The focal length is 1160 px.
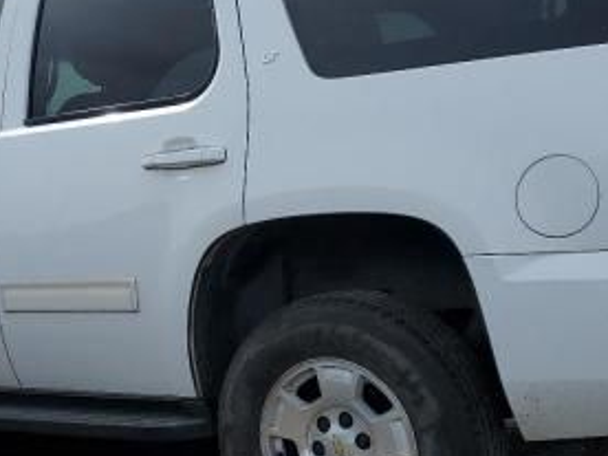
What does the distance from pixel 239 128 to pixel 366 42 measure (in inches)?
17.1

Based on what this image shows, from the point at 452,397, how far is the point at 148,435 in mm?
1025

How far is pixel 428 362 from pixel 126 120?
1.23 meters

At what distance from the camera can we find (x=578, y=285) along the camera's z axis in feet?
9.21

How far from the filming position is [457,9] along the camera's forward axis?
3098mm

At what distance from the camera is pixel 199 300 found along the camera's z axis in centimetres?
342

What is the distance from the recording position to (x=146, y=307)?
3.49 metres

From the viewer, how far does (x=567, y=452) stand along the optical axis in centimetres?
449

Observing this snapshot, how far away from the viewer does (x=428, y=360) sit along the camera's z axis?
3004 millimetres

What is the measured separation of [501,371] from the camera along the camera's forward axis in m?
2.94

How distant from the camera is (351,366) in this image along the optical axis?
3112 mm

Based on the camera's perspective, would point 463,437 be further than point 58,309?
No

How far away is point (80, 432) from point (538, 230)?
166 centimetres

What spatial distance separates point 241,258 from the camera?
3492 mm

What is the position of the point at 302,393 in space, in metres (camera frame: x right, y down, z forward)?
(0.00, 0.47, 3.25)

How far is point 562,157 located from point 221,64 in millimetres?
1083

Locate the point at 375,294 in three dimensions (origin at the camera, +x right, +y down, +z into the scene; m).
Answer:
(0.20, 0.18, 3.21)

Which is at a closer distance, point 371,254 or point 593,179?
point 593,179

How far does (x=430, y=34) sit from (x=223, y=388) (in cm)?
115

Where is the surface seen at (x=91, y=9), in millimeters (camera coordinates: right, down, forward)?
(-707, -722, 3876)
